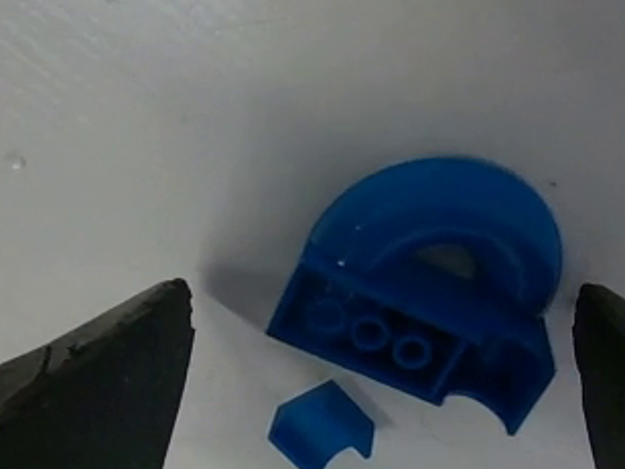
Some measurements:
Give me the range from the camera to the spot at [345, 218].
About 138 millimeters

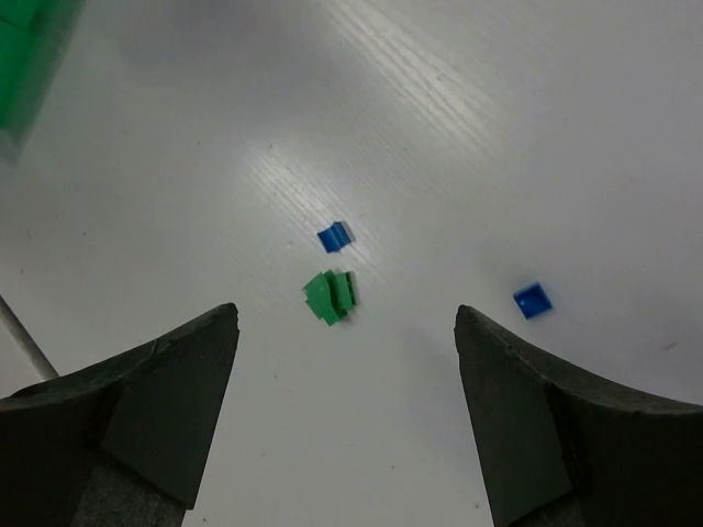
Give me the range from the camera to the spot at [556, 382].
About 81 millimeters

